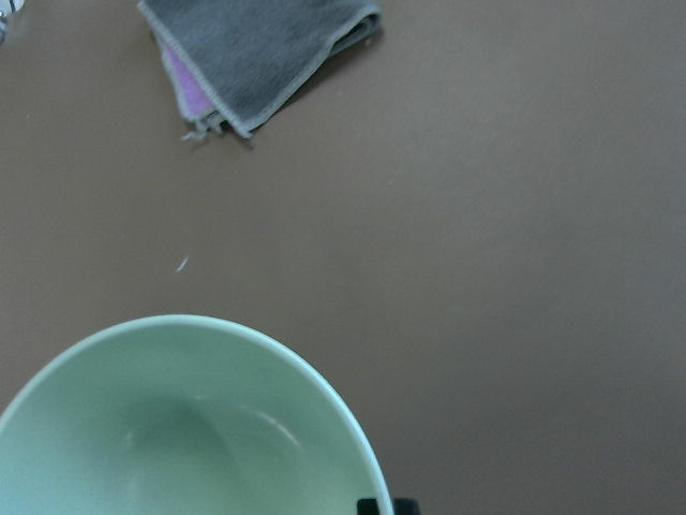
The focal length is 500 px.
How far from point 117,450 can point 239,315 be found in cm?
8.7

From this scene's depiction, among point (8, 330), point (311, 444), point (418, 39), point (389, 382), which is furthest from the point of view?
point (8, 330)

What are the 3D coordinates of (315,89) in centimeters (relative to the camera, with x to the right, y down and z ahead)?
(-1.7, -9.6, 28.7)

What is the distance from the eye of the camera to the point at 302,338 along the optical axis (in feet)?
0.808

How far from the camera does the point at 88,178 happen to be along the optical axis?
315mm

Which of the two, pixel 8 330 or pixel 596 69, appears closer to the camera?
pixel 596 69

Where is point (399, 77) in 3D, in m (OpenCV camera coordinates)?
(0.030, -0.098, 0.274)

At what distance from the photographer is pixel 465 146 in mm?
251

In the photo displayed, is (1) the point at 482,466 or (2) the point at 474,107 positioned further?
(2) the point at 474,107

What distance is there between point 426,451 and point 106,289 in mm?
199

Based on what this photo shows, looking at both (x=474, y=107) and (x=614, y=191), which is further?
(x=474, y=107)

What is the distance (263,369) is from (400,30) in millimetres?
203

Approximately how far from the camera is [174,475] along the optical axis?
202 millimetres

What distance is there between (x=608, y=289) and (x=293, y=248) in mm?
150

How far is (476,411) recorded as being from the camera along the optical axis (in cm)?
21.5

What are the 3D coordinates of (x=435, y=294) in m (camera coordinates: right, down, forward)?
(0.043, 0.018, 0.234)

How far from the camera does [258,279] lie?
0.262 meters

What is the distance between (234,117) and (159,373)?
0.524 ft

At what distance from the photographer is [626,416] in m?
0.199

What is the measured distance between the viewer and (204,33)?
31.2cm

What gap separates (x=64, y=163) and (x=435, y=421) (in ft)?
0.923

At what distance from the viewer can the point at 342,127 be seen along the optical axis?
0.275 metres

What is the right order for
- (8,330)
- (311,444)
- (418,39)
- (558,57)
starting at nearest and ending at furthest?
1. (311,444)
2. (558,57)
3. (418,39)
4. (8,330)
